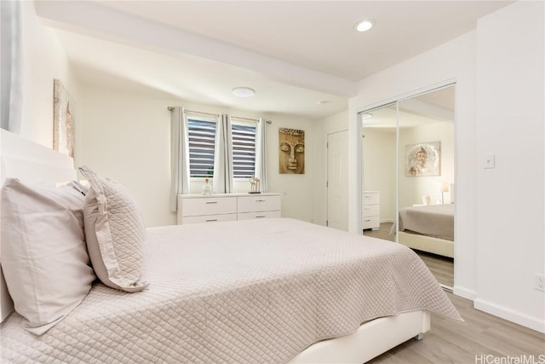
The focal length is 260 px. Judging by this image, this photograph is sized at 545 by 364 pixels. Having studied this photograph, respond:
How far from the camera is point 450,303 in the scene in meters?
1.58

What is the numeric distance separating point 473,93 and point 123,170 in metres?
4.46

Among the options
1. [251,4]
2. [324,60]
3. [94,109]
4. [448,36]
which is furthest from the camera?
[94,109]

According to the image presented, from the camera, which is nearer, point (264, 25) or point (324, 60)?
point (264, 25)

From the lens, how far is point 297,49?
108 inches

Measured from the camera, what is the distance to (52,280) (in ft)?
2.67

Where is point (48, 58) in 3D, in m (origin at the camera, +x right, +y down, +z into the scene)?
(-1.89, -1.04, 2.15)

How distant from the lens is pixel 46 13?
1921mm

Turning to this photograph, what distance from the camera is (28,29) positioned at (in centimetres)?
175

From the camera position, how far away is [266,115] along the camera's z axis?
513 cm

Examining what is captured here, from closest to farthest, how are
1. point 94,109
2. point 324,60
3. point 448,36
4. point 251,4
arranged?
point 251,4, point 448,36, point 324,60, point 94,109

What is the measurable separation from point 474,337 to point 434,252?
4.07 ft

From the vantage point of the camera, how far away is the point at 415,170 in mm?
3035

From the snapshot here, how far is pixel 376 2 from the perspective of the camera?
2.02m

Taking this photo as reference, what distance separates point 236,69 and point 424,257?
3.02m

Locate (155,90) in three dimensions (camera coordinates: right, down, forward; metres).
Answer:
(-1.74, -1.36, 3.80)

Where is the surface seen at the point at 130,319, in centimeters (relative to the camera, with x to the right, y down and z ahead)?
(-48, 46, 86)

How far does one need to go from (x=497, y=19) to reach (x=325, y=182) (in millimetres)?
3775

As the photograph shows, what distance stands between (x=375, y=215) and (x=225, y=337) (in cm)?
307

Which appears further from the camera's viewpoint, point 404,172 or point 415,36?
point 404,172

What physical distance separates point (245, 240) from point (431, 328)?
4.84 feet

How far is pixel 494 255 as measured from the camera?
6.83 ft
